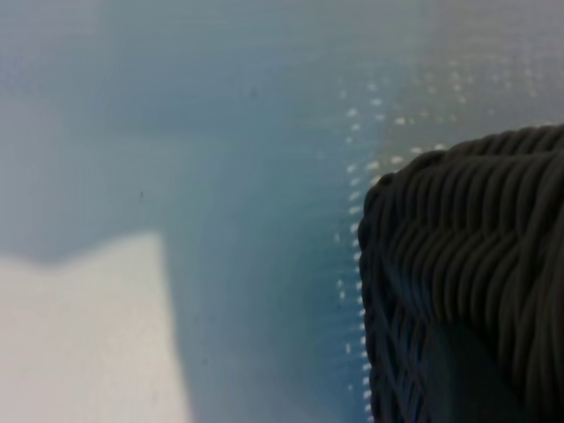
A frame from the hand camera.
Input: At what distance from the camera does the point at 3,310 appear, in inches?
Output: 4.7 in
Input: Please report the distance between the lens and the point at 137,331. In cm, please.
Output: 13.9 cm
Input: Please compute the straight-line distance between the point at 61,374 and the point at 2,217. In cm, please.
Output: 4.8 cm
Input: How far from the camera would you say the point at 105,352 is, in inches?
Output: 5.3 in
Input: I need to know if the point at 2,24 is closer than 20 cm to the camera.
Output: yes
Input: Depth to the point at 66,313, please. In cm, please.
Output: 12.7 cm
